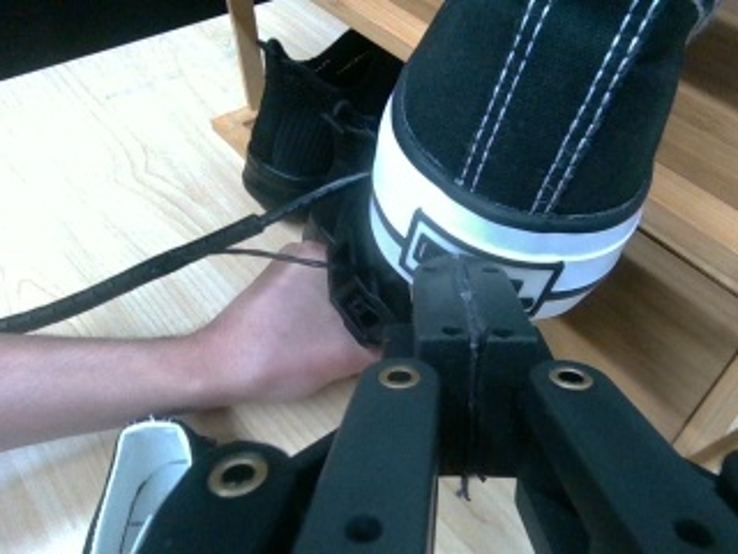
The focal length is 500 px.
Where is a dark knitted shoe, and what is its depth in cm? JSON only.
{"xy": [526, 116], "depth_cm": 13.1}
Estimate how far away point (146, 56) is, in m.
0.526
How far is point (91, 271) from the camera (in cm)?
35.9
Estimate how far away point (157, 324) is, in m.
0.338
